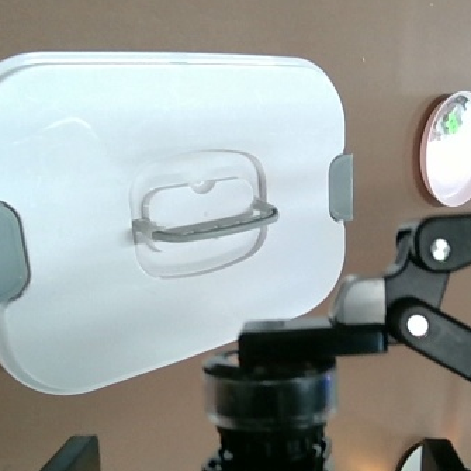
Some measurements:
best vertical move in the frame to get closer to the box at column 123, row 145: up
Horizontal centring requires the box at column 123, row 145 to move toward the right.
